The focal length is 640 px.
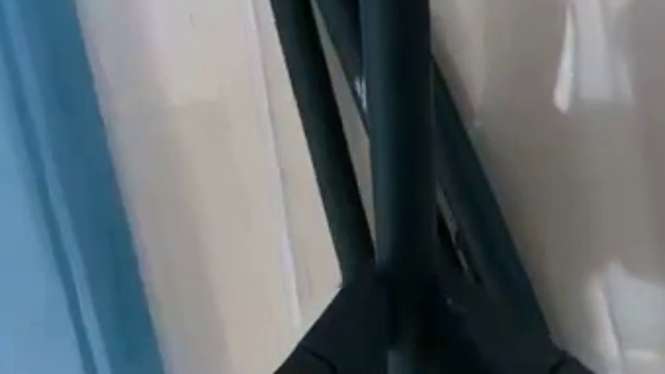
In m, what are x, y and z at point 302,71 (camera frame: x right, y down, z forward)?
(-0.007, -0.027, 0.152)

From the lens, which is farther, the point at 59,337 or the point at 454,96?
the point at 59,337

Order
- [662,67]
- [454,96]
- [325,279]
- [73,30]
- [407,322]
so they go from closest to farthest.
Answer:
1. [407,322]
2. [662,67]
3. [454,96]
4. [325,279]
5. [73,30]

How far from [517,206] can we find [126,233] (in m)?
0.130

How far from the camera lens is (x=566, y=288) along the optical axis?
0.145 m

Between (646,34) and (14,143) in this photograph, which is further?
(14,143)

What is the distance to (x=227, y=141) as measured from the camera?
0.187 metres

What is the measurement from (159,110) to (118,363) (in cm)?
8.1

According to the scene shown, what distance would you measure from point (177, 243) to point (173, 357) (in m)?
0.041

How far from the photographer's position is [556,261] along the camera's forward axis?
145 mm

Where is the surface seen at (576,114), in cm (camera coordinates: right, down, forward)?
(5.3, -1.6, 13.6)

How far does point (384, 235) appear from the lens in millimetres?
101

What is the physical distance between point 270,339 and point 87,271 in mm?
60

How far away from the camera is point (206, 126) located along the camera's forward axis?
19.0cm

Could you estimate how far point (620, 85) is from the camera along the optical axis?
130 mm

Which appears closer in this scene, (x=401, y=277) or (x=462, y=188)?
(x=401, y=277)

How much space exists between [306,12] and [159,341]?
4.98 inches

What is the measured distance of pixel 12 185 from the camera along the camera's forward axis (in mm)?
181

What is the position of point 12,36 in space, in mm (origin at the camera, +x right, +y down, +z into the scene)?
(-93, -44, 188)

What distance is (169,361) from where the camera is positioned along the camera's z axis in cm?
21.7

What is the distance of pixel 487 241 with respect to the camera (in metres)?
0.138

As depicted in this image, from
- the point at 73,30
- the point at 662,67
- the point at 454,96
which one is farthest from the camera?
the point at 73,30

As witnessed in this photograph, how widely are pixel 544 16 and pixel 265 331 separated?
120mm
